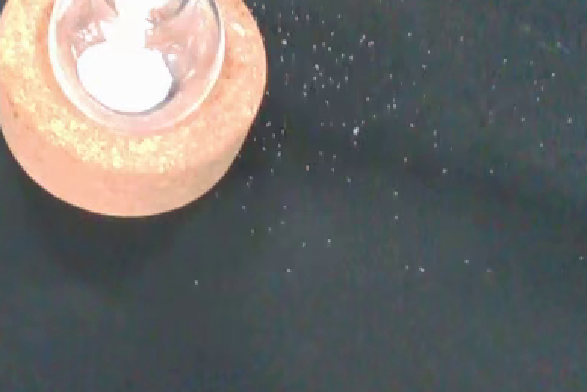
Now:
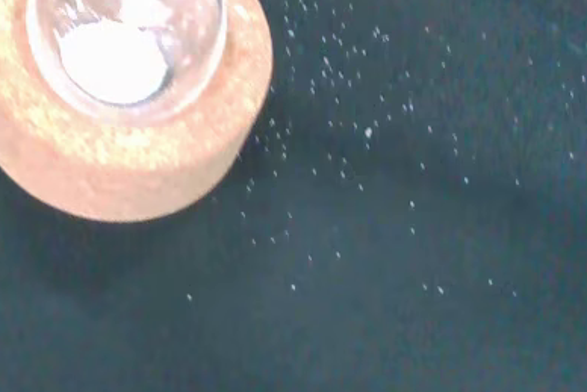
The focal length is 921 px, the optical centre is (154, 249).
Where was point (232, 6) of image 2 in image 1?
[229, 25]
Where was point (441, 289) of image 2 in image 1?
[422, 269]
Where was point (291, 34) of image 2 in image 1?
[284, 43]
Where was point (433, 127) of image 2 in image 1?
[415, 124]
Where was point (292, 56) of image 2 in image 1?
[286, 63]
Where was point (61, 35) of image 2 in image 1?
[78, 55]
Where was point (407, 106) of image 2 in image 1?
[391, 106]
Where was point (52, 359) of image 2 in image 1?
[76, 340]
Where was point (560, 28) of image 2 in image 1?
[532, 28]
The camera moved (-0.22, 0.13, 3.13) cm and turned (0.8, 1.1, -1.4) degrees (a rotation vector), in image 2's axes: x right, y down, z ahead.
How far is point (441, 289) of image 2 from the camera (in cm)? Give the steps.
In image 1: (422, 269)
Lens distortion: small
Corrected for the turn = (422, 269) rotated by (-0.8, -1.1, 1.4) degrees = (402, 288)
Parallax in x = 402 - 441 = -39 px
Pixels from centre = 402 - 154 = 248 px
Depth = (focal length * move right - pixels from centre * move ahead) / parallax = (921 * (-0.22) - 248 * 3.13) / (-39) = (-202.62 - 776.24) / (-39) = -978.86 / (-39) = 25.1 cm
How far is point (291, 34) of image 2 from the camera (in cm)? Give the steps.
In image 1: (284, 43)
Lens distortion: small
Corrected for the turn = (284, 43) rotated by (-0.8, -1.1, 1.4) degrees = (270, 60)
Parallax in y = 60 - 34 = 26 px
Pixels from centre = 60 - 249 = -189 px
Depth = (focal length * move down - pixels from centre * move ahead) / parallax = (921 * 0.13 - (-189) * 3.13) / 26 = (119.73 - (-591.57)) / 26 = 711.3 / 26 = 27.4 cm
